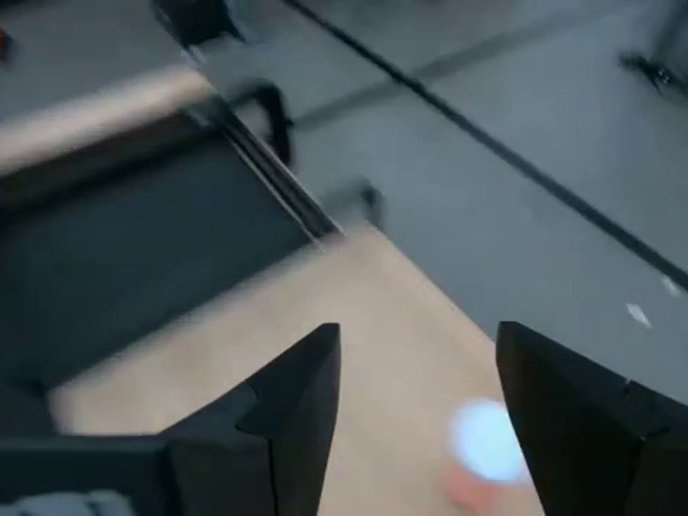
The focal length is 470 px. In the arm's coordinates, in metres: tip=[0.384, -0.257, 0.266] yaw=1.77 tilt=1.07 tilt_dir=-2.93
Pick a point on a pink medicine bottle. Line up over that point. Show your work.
Pink medicine bottle: at (485, 445)
Spot straight below the gripper: (407, 487)
Offset right in the image ≈ 0.025 m
Offset up in the image ≈ -0.002 m
Image right, in the arm's axes = (cos(yaw), sin(yaw)) = (cos(1.77), sin(1.77)) = (-0.198, 0.980)
Image up, in the arm's axes = (-sin(yaw), cos(yaw)) = (-0.980, -0.198)
Move = offset right × image right + offset up × image up = 0.025 × (-0.198, 0.980) + (-0.002) × (-0.980, -0.198) = (-0.003, 0.025) m
New position = tip + move = (0.384, -0.257) + (-0.003, 0.025) = (0.381, -0.232) m
Length of the move = √((-0.003)² + 0.025²) = 0.025 m
Lined up to begin with (within 0.02 m)? 0.025 ≥ 0.02, so no
